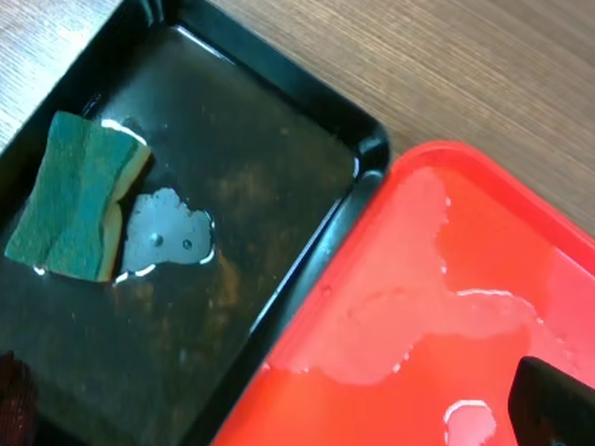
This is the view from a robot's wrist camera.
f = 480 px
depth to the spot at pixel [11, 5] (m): 0.31
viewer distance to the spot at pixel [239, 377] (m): 0.30
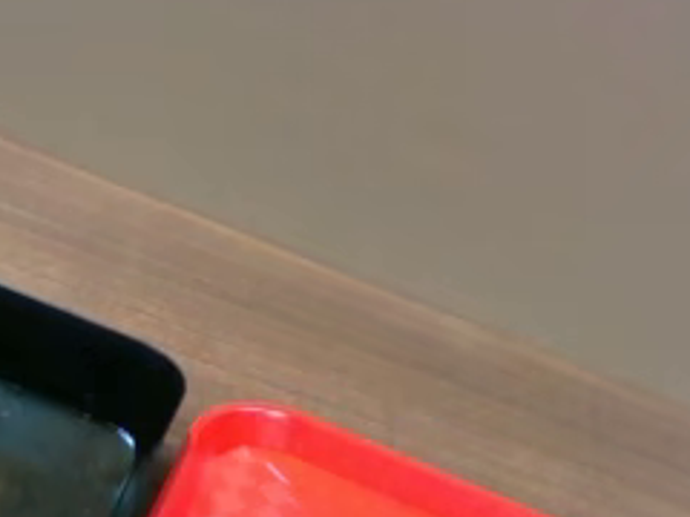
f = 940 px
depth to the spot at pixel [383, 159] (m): 0.61
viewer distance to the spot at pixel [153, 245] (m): 0.56
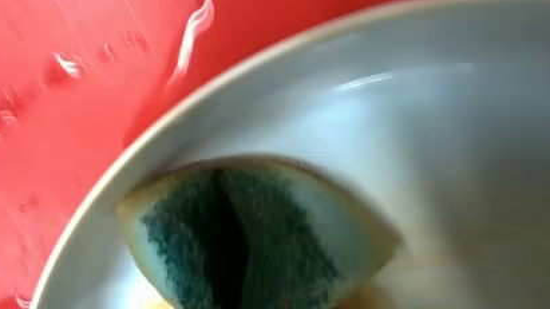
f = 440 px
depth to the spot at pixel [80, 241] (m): 0.09
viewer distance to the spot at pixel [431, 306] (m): 0.10
